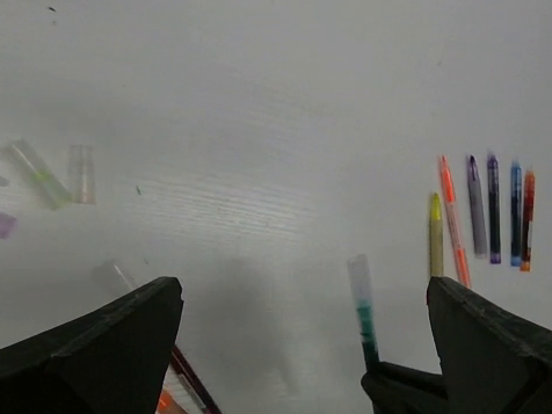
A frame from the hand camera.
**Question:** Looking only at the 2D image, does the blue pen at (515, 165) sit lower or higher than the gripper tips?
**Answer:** Higher.

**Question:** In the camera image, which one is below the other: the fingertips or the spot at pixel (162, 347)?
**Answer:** The spot at pixel (162, 347).

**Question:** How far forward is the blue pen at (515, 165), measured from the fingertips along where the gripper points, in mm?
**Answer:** 295 millimetres.

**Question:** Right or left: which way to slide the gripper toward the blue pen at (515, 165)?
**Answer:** Right.

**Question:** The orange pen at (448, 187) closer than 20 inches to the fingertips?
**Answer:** Yes.

